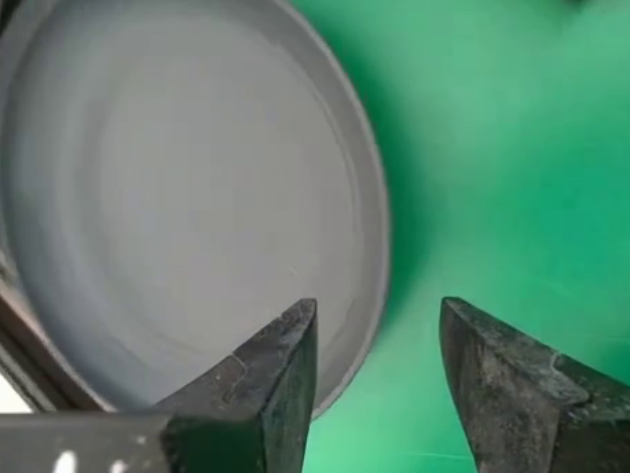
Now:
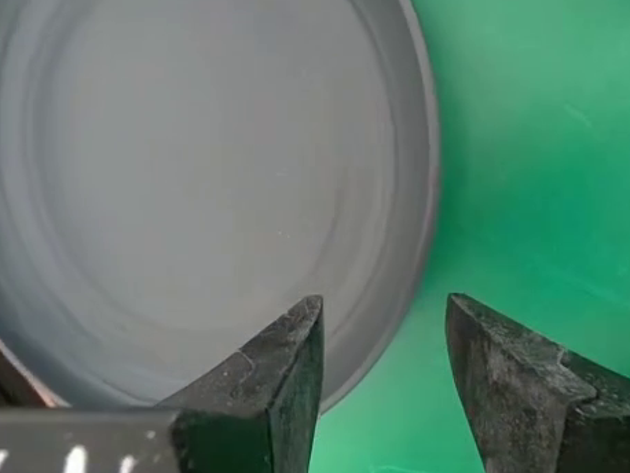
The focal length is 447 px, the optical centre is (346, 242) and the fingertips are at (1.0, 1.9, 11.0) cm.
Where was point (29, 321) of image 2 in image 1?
[95, 355]
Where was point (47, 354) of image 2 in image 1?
[116, 377]
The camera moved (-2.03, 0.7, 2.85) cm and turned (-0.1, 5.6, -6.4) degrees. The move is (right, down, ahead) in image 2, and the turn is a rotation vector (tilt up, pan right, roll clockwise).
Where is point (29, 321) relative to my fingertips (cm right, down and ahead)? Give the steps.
Same point in image 1: (95, 355)
Lens distortion: small
With the camera's turn undone = (95, 355) rotated by (0.1, -5.6, 6.4) degrees = (22, 328)
Disparity in x = 22 − 29 = -7 px, too small to triangulate
Estimated depth ≈ 19.9 cm
Right of the camera ≈ -14.3 cm
Down from the camera ≈ 3.6 cm
From the fingertips = (right, down, depth) − fingertips = (-14.3, 3.6, 19.9) − (1.0, 1.9, 11.0) = (-15.3, 1.7, 8.9) cm
Is that point where the fingertips would close? no
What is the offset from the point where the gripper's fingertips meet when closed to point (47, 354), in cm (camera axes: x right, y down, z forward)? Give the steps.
Same point in image 1: (116, 377)
Lens distortion: small
With the camera's turn undone = (116, 377) rotated by (0.1, -5.6, 6.4) degrees = (43, 354)
Disparity in x = 43 − 47 = -4 px, too small to triangulate
Estimated depth ≈ 19.7 cm
Right of the camera = (x − centre x) × depth / focal length = (47 − 346) × 19.7 / 447 = -13.2 cm
Down from the camera = (y − centre y) × depth / focal length = (354 − 242) × 19.7 / 447 = 4.9 cm
From the fingertips = (right, down, depth) − fingertips = (-13.2, 4.9, 19.7) − (1.0, 1.9, 11.0) = (-14.2, 3.0, 8.7) cm
Is that point where the fingertips would close? no
